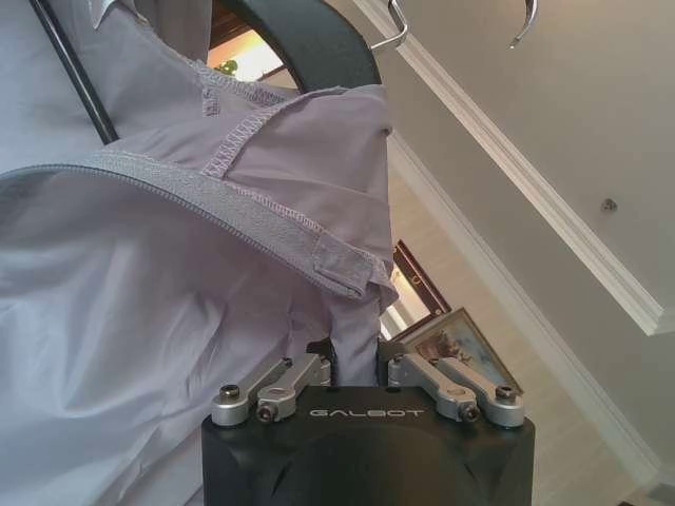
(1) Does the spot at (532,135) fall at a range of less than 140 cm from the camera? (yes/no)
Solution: no
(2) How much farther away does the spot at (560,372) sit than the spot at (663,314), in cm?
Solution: 96
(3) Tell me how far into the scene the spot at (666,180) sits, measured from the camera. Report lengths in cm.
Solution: 193
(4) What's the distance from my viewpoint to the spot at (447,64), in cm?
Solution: 296
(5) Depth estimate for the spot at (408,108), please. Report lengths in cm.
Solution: 360
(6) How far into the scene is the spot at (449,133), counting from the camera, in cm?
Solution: 322
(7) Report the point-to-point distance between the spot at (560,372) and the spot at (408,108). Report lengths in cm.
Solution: 256
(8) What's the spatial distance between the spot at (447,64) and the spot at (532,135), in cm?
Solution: 84
